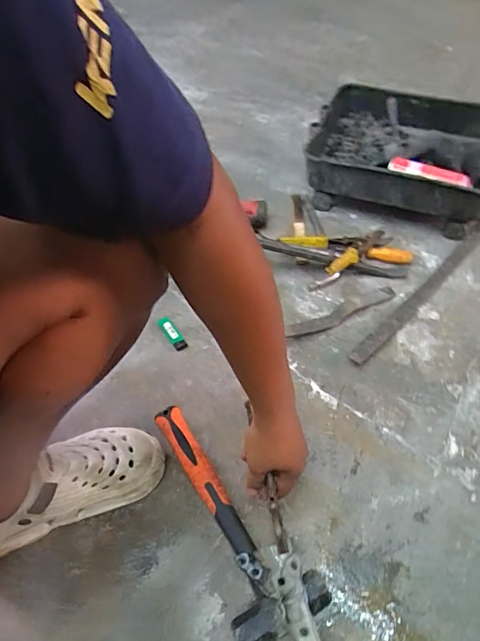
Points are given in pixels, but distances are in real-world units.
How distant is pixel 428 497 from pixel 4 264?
1.895 feet

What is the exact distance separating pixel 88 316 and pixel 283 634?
422mm

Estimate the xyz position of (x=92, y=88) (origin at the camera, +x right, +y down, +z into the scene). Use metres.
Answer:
(-0.069, -0.104, 0.244)

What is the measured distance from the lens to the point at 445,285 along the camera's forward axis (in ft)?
2.680

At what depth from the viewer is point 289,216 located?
103.2cm

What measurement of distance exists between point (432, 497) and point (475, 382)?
0.229 m

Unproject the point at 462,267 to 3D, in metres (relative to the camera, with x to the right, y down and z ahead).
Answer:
(0.446, -0.094, 0.833)

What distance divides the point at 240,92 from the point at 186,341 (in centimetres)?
85.1

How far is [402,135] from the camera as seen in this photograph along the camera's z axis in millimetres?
1034

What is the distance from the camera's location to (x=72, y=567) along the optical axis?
0.549 meters

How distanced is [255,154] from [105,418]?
765mm

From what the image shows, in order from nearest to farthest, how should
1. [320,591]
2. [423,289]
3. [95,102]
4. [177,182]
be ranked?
[95,102] < [177,182] < [320,591] < [423,289]

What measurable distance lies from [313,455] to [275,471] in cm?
13.1

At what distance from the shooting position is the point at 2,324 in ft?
1.245

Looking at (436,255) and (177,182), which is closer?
(177,182)

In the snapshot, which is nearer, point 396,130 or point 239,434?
point 239,434

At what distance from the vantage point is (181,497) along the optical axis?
1.968 ft

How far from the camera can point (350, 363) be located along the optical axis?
72.5 centimetres

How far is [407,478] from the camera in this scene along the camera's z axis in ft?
1.874

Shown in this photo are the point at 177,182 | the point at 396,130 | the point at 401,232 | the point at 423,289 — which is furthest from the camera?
the point at 396,130

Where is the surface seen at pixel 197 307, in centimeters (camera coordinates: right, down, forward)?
(-3.6, -0.5, 40.2)

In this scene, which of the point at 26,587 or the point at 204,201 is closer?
the point at 204,201

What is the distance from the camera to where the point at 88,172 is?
0.267 metres
